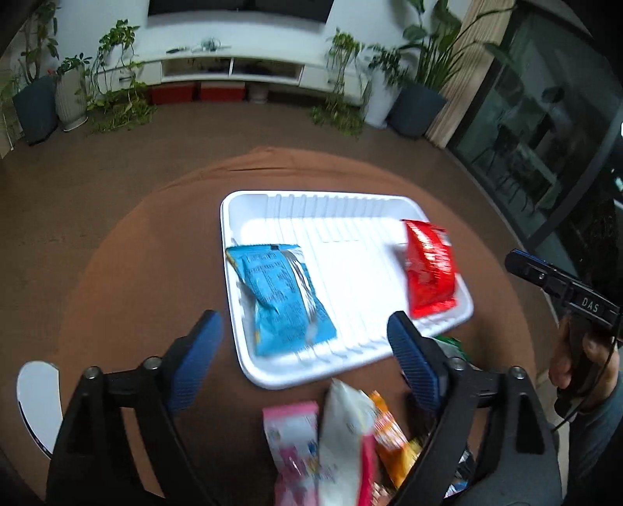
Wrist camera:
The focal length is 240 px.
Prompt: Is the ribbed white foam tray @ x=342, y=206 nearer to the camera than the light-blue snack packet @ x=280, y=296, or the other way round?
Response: The nearer one is the light-blue snack packet.

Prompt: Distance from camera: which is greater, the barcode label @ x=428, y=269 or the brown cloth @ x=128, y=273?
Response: The barcode label is the more distant one.

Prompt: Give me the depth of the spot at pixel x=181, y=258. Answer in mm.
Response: The camera is 262 millimetres from the spot at pixel x=181, y=258.

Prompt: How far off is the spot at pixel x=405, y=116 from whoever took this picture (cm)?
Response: The depth is 185.4 centimetres.

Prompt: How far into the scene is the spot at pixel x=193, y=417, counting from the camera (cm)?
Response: I'd estimate 16.9 centimetres.

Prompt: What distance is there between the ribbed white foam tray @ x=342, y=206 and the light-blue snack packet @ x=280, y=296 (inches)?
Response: It comes to 7.5 inches.

